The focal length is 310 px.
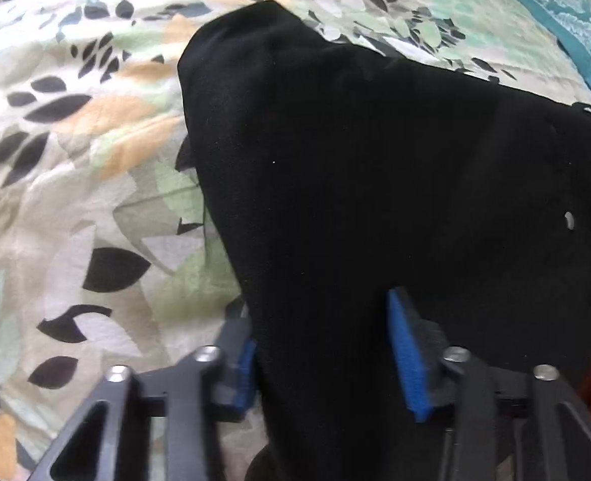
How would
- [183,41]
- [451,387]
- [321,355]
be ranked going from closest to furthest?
1. [451,387]
2. [321,355]
3. [183,41]

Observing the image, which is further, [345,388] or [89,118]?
[89,118]

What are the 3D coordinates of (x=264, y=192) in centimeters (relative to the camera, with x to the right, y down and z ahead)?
(-1.0, -1.6, 10.4)

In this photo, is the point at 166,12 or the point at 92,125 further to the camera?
the point at 166,12

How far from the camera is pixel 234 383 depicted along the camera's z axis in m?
0.075

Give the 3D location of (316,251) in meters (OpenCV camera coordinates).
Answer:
(0.007, 0.004, 0.104)

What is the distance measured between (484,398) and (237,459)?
0.337 feet

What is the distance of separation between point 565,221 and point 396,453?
0.159 meters

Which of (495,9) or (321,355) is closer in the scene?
(321,355)

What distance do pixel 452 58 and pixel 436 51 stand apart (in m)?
0.018

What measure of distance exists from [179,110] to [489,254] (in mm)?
170

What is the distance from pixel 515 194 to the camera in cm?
13.0

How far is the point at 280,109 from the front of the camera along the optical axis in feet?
0.365

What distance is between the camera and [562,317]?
11.6 cm

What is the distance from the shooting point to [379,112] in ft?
0.408

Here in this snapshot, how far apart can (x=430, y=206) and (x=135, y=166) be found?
0.448 ft

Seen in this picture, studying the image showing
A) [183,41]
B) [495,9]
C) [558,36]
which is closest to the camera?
[183,41]

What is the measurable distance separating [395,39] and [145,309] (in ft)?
0.886

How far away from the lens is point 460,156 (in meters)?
0.132

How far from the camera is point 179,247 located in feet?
0.419

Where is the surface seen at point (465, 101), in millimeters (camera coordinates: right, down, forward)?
(91, -75, 138)

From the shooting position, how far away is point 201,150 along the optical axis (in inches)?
4.57

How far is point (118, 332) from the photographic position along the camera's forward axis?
0.369 ft
